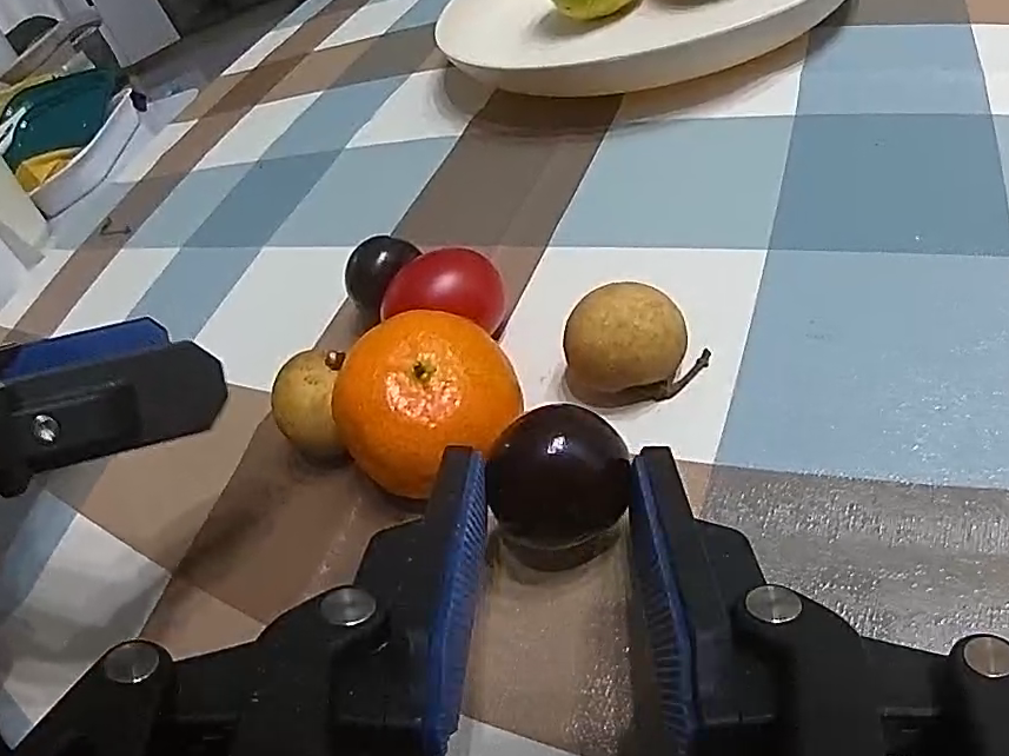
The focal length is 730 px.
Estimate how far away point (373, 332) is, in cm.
15.7
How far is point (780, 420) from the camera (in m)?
0.147
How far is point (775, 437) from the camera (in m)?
0.144
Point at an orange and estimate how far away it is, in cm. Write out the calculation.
Position in the image: (425, 384)
Endpoints: (349, 450), (493, 342)
Size in the image = √((493 - 349)² + (450 - 342)²) = 180 px
Real size ≈ 3.8 cm
Depth = focal length × real size / size in the image = 730 × 3.8 / 180 = 15.4 cm
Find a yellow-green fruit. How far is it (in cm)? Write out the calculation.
Position in the image: (628, 336)
Endpoints: (564, 348), (684, 323)
Size in the image = √((684 - 564)² + (348 - 323)²) = 123 px
Real size ≈ 2.6 cm
Depth = focal length × real size / size in the image = 730 × 2.6 / 123 = 15.4 cm
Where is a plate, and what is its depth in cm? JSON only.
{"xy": [497, 28], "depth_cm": 33.3}
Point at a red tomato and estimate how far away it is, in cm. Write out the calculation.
Position in the image: (458, 283)
Endpoints: (392, 278), (504, 294)
Size in the image = √((504 - 392)² + (294 - 278)²) = 113 px
Real size ≈ 2.9 cm
Depth = focal length × real size / size in the image = 730 × 2.9 / 113 = 18.7 cm
